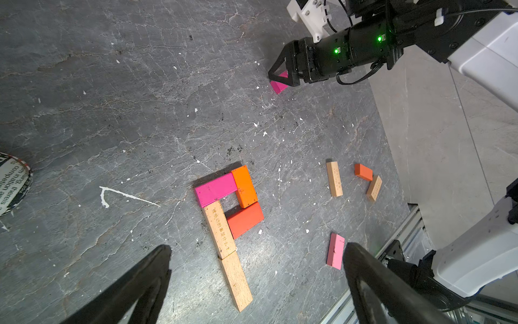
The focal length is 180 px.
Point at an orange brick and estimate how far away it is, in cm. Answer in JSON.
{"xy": [244, 187], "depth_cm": 29.6}
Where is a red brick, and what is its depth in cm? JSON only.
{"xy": [245, 220], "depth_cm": 28.7}
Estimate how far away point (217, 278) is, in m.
0.264
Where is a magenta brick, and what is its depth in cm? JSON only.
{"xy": [215, 191], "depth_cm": 26.9}
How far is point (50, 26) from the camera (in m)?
0.216
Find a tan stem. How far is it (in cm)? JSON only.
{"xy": [219, 230], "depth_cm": 26.4}
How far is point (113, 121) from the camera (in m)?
0.232
